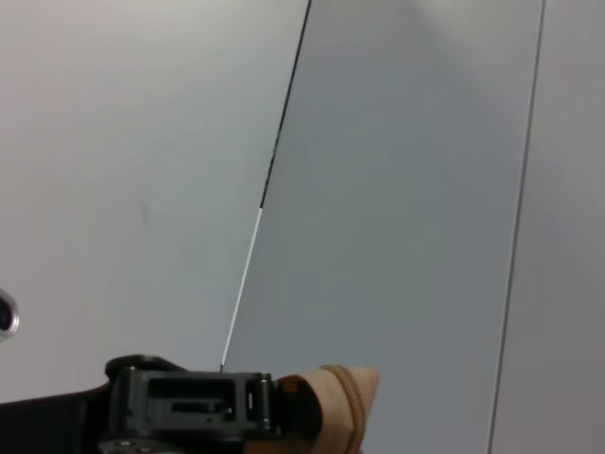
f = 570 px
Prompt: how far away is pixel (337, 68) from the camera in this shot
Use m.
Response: approximately 0.844 m

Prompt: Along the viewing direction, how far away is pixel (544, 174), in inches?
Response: approximately 22.6 in

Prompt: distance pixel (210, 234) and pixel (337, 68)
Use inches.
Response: approximately 12.0 in

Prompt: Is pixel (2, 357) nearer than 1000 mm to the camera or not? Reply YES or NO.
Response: YES

